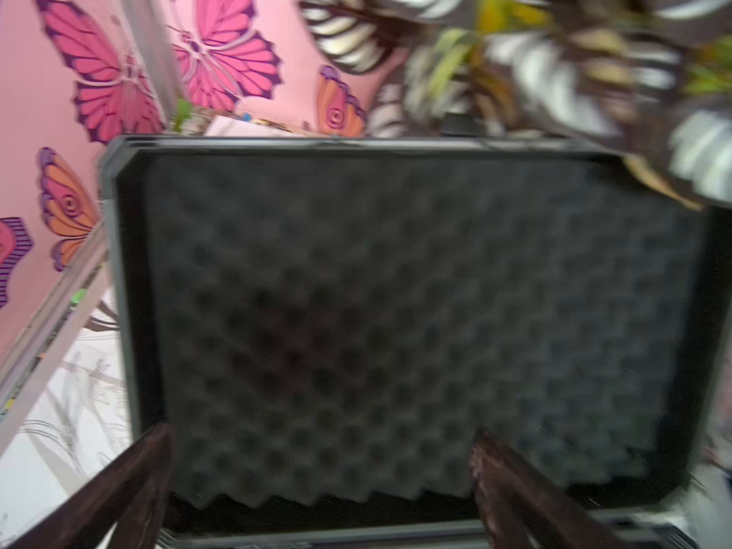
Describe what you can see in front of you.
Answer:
A dark rectangular case lined with bumpy black foam fills most of the view. Dark leaves with pale stripes hang over its top right, and a pink surface with colourful butterflies is at the upper left. Two dark gripper fingers reach in from the bottom edge.
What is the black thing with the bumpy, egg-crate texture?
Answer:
Foam padding in a case
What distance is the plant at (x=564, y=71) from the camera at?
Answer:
0.143 m
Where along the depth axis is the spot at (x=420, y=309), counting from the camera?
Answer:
0.184 m
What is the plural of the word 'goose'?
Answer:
The plural of 'goose' is 'geese'.
